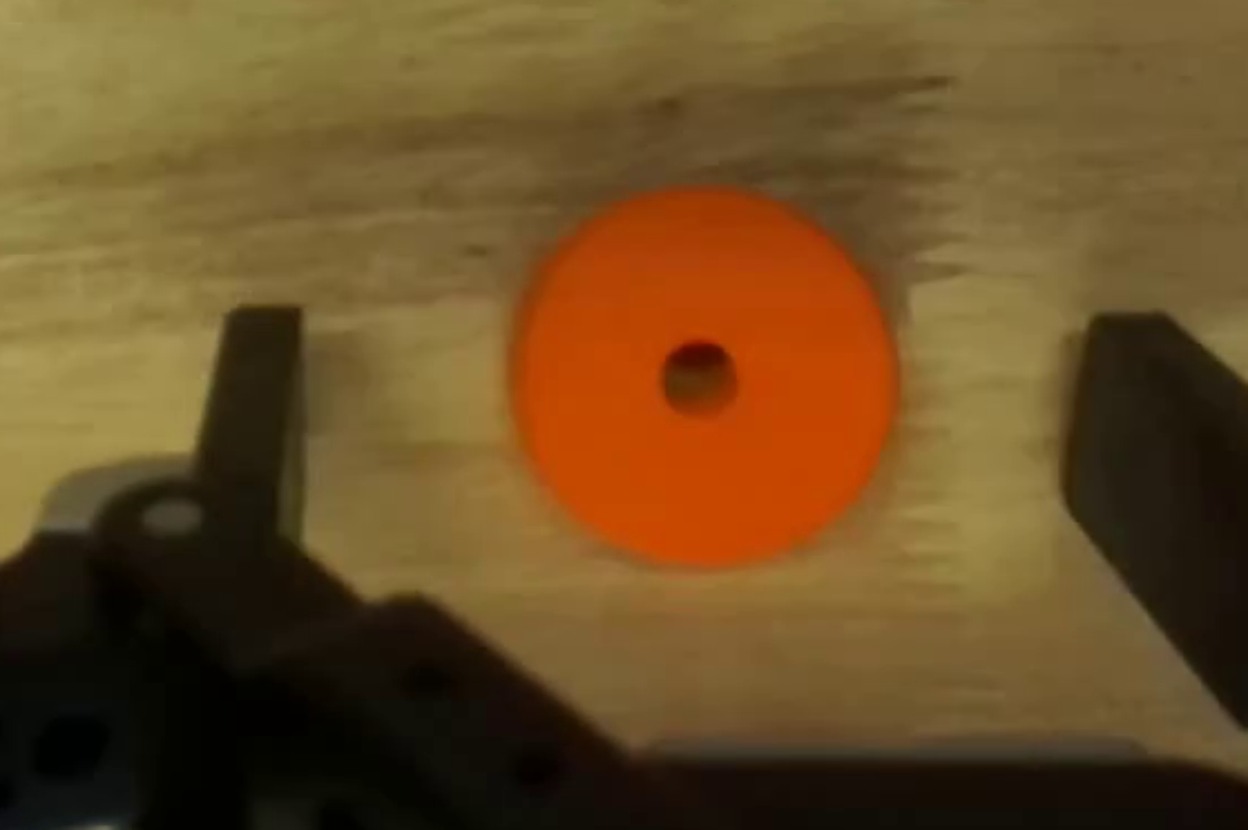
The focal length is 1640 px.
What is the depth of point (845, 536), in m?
0.17
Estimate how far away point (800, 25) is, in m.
0.17
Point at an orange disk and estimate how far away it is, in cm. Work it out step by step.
Pixel: (702, 358)
Edge pixels: (512, 377), (896, 377)
Size in pixels = 896 - 512 = 384 px
Real size ~ 3.7 cm
Depth = focal length * real size / size in pixels = 1640 * 3.7 / 384 = 15.8 cm
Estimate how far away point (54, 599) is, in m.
0.12
